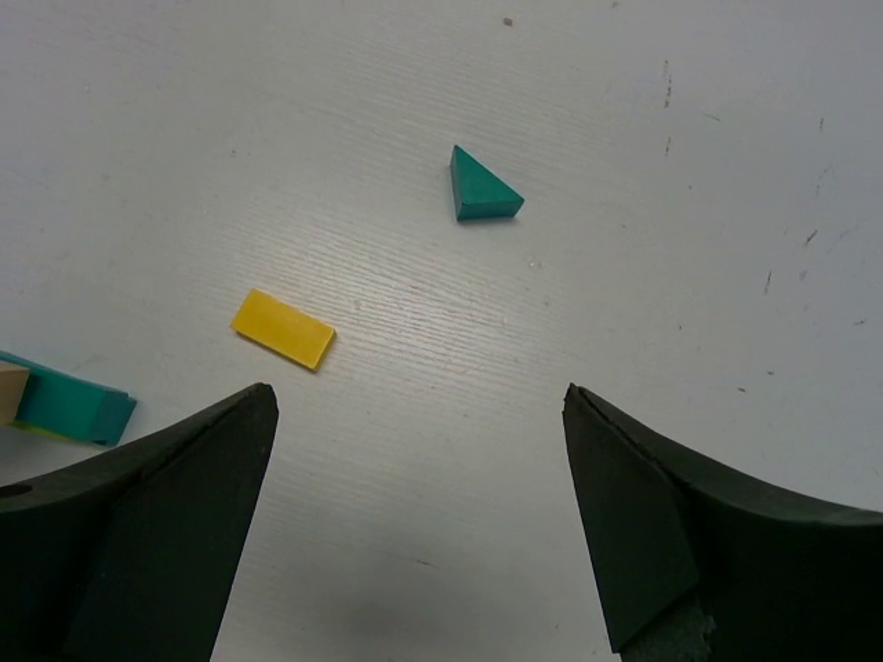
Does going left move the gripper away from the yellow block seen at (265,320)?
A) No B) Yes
A) No
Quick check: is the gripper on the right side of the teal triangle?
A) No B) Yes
A) No
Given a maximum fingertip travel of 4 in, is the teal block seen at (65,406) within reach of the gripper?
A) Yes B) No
B) No
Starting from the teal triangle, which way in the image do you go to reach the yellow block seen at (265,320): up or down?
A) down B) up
A) down
